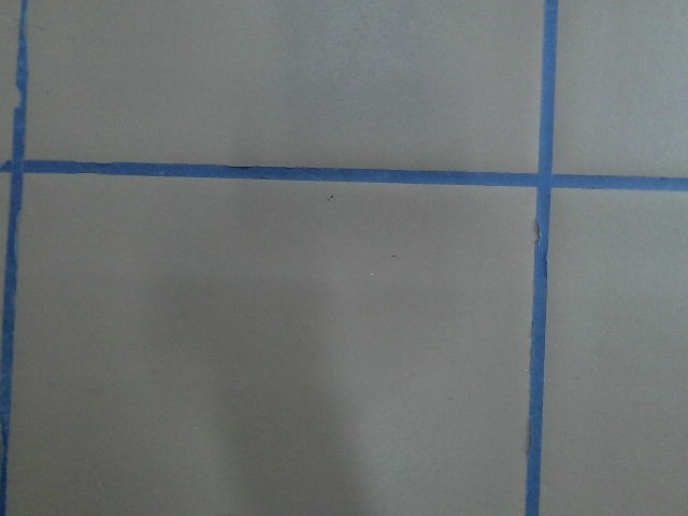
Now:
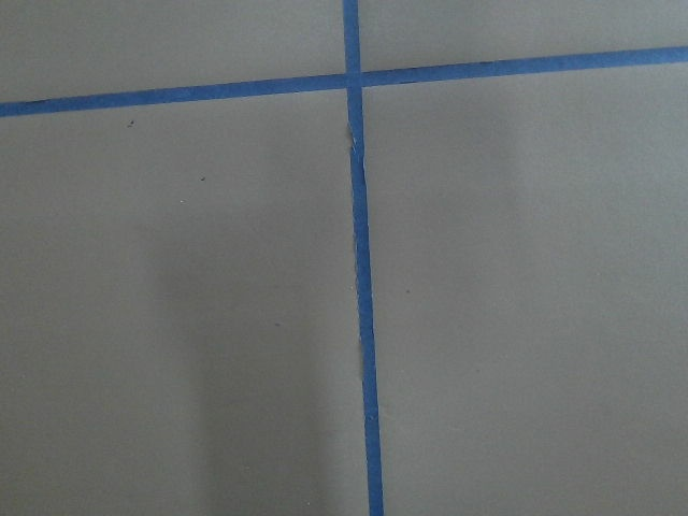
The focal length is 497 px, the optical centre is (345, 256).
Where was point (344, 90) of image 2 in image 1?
[534, 189]
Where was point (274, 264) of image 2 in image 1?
[454, 342]
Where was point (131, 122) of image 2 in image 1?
[331, 196]
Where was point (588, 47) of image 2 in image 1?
out of view
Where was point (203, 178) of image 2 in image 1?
[394, 255]
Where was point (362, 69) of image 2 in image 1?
[553, 171]
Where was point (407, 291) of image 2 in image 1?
[577, 378]
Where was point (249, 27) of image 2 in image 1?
[452, 122]
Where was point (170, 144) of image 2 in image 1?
[366, 220]
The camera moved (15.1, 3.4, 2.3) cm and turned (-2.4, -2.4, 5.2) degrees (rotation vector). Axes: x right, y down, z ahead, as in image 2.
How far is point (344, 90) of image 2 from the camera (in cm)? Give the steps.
Same point in image 1: (534, 189)
Lens distortion: small
With the camera's turn undone = (534, 189) rotated by (2.4, 2.4, -5.2) degrees = (552, 148)
Parallax in x = 552 − 344 = 208 px
Pixels from centre = 552 − 345 = 207 px
Depth = (focal length × move right − pixels from centre × move ahead) / parallax = (497 × 15.1 − 207 × 2.3) / 208 = (7504.7 − 476.1) / 208 = 7028.6 / 208 = 33.8 cm
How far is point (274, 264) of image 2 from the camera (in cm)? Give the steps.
Same point in image 1: (454, 342)
Lens distortion: small
With the camera's turn undone = (454, 342) rotated by (2.4, 2.4, -5.2) degrees = (482, 310)
Parallax in x = 482 − 274 = 208 px
Pixels from centre = 482 − 345 = 137 px
Depth = (focal length × move right − pixels from centre × move ahead) / parallax = (497 × 15.1 − 137 × 2.3) / 208 = (7504.7 − 315.1) / 208 = 7189.6 / 208 = 34.6 cm
